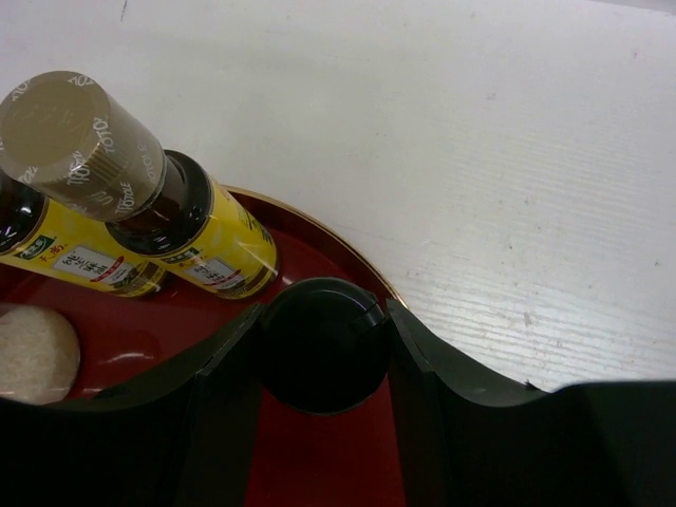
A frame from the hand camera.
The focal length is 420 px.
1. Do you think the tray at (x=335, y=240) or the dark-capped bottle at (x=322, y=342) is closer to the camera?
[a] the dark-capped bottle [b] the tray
a
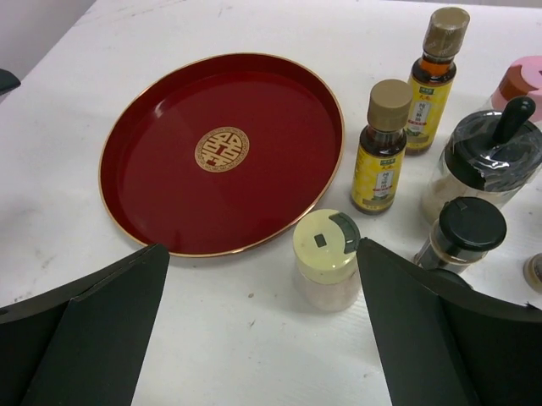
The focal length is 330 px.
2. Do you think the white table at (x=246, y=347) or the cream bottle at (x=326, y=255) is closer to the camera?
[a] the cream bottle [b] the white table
a
